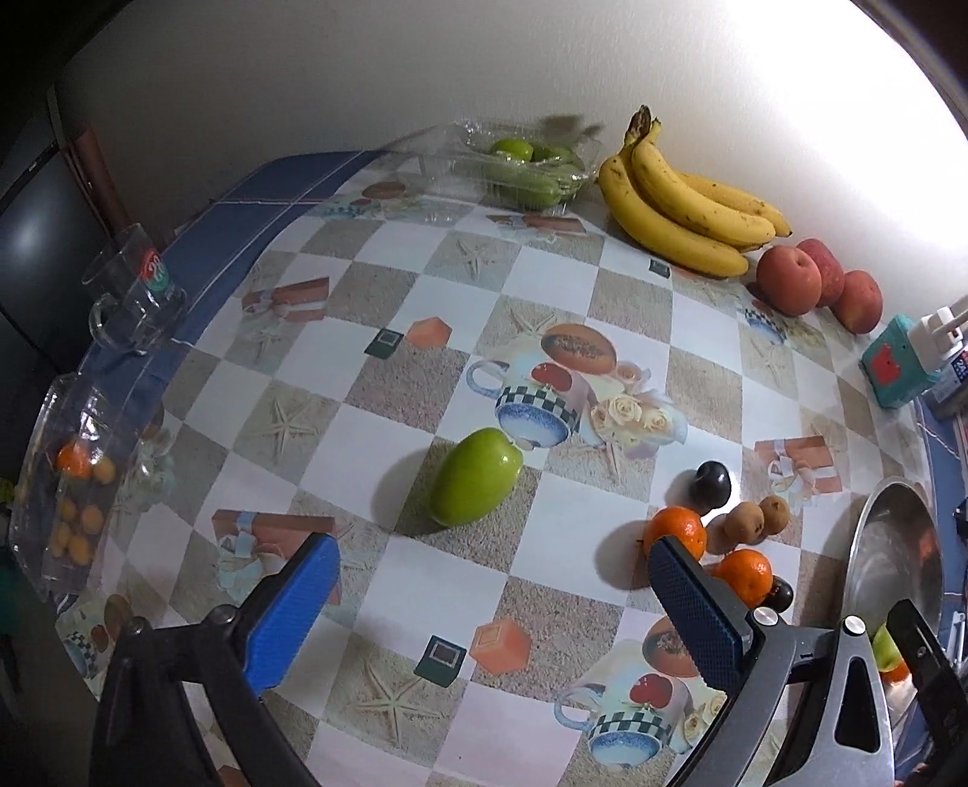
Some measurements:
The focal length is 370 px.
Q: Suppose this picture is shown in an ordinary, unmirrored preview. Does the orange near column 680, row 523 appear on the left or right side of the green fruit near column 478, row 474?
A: right
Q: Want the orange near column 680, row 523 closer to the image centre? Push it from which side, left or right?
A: right
